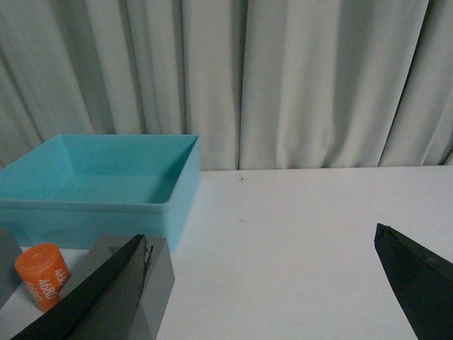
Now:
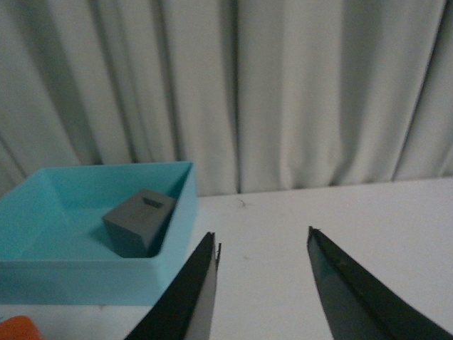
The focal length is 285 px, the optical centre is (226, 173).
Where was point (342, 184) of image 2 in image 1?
[333, 166]
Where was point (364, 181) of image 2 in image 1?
[353, 165]
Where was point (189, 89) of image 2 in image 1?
[201, 67]
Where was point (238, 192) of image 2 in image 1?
[237, 168]
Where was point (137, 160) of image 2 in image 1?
[147, 132]
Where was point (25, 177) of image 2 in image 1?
[42, 141]
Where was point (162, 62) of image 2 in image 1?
[177, 41]
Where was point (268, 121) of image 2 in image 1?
[269, 102]
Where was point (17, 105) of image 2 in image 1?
[43, 73]
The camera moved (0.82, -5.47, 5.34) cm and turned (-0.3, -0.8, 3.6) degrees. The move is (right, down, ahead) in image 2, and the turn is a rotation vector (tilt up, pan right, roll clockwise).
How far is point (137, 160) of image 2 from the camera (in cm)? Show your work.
Match in image 1: (147, 132)
Lens distortion: small
With the camera's turn undone = (147, 132) rotated by (0.3, 0.8, -3.6) degrees = (149, 136)
Disparity in y = 136 - 160 = -24 px
Pixels from centre = 136 - 173 = -37 px
Depth = (focal length × move down - pixels from centre × move ahead) / disparity = (285 × (-5.47) - (-37) × 5.34) / (-24) = (-1558.95 - (-197.58)) / (-24) = -1361.37 / (-24) = 56.7 cm
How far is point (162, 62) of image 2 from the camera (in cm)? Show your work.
Match in image 1: (177, 41)
Lens distortion: small
With the camera's turn undone = (177, 41) rotated by (0.3, 0.8, -3.6) degrees = (173, 43)
Disparity in y = 43 - 62 = -19 px
Pixels from centre = 43 - 173 = -130 px
Depth = (focal length × move down - pixels from centre × move ahead) / disparity = (285 × (-5.47) - (-130) × 5.34) / (-19) = (-1558.95 - (-694.2)) / (-19) = -864.75 / (-19) = 45.5 cm
